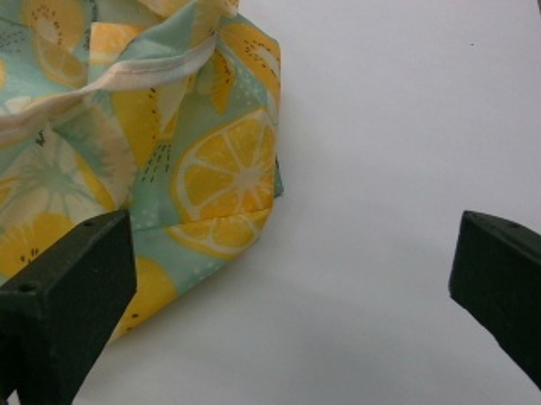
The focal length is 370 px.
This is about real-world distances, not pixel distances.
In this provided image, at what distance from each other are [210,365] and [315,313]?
0.150ft

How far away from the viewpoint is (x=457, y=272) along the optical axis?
0.098 metres

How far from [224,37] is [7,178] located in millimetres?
94

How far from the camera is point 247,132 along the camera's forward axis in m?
0.128

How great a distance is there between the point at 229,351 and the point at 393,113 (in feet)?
0.504

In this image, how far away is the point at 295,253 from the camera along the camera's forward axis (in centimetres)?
16.2

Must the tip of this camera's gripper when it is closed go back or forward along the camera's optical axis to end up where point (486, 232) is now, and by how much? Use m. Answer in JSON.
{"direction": "back", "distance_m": 0.026}

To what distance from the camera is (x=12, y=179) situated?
91 mm

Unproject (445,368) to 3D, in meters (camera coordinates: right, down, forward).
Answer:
(0.069, 0.066, 0.147)

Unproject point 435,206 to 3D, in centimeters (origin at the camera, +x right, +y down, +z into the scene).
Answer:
(8.1, 0.2, 18.3)

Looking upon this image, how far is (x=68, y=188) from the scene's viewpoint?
102 millimetres

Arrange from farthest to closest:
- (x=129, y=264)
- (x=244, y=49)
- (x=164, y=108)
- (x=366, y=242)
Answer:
(x=366, y=242) → (x=244, y=49) → (x=164, y=108) → (x=129, y=264)

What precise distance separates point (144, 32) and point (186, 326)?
4.06 inches

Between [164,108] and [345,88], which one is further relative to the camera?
[345,88]

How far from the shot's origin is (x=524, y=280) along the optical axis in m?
0.077

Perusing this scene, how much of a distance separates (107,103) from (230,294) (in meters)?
0.087

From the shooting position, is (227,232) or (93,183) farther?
(227,232)

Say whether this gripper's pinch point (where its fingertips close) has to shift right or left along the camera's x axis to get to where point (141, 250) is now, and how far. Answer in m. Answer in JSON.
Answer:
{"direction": "left", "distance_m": 0.050}

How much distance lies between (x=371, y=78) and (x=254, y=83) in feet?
0.376

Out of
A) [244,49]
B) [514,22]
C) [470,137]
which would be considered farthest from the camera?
[514,22]

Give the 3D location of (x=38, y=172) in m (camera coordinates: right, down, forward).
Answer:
(-0.063, -0.008, 0.097)

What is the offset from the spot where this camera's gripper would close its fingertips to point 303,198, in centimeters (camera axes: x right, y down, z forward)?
(1.0, -0.8, 6.3)

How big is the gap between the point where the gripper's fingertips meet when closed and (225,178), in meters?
0.029

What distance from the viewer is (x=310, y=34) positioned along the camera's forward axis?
23.6cm

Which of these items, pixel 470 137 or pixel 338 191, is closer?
pixel 338 191

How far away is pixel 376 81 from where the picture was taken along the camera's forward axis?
221 millimetres

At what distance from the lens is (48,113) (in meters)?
0.086
